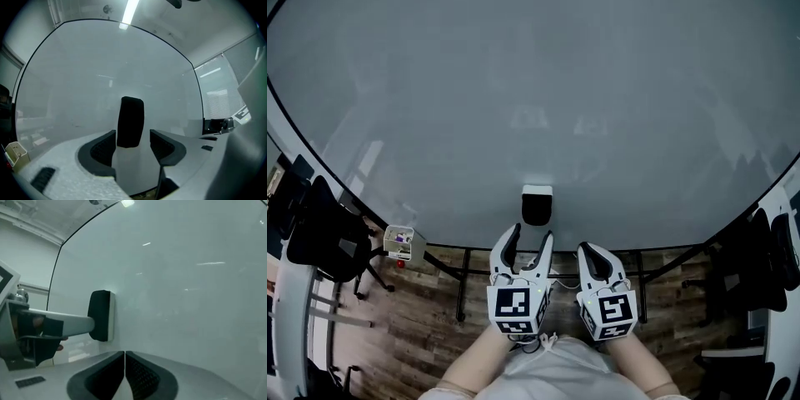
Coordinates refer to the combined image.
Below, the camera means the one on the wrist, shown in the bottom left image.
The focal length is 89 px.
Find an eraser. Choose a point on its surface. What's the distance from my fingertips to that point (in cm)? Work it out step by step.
Where the fingertips would meet: pixel (117, 349), depth ≈ 10.7 cm
Eraser: pixel (100, 316), depth ≈ 17.5 cm
Forward = object depth - fingertip depth = 17.5 - 10.7 = 6.8 cm
Right of the fingertips ≈ -3.7 cm
Down from the fingertips ≈ -3.3 cm
Total distance = √(forward² + right² + down²) = √(6.8² + (-3.7)² + (-3.3)²) = 8.4 cm
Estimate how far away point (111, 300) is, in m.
0.186
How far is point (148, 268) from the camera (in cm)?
16.6
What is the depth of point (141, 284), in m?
0.171
